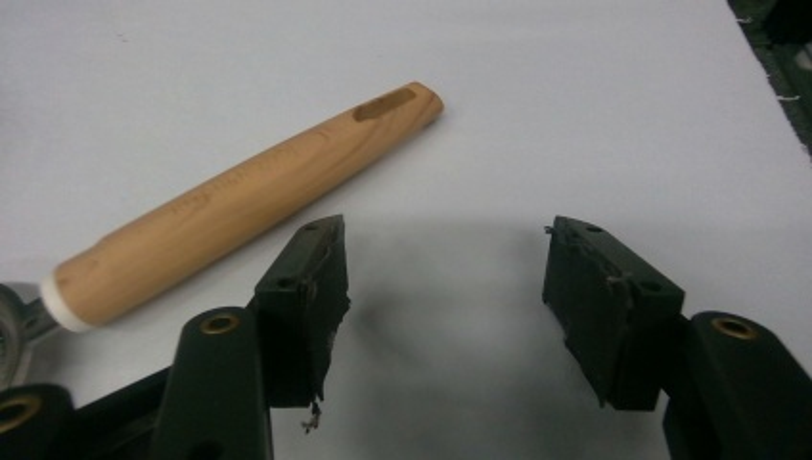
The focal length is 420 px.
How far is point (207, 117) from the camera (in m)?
0.16
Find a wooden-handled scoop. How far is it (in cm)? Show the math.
Location: (244, 206)
Edge pixels: (62, 306), (431, 90)
Span in pixels = √((431 − 62)² + (306 − 90)²) = 428 px
Real span ≈ 11.7 cm
Distance from the camera = focal length × real span ÷ span in pixels = 420 × 11.7 ÷ 428 = 11.5 cm
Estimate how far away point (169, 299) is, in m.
0.12
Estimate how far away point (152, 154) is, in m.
0.15
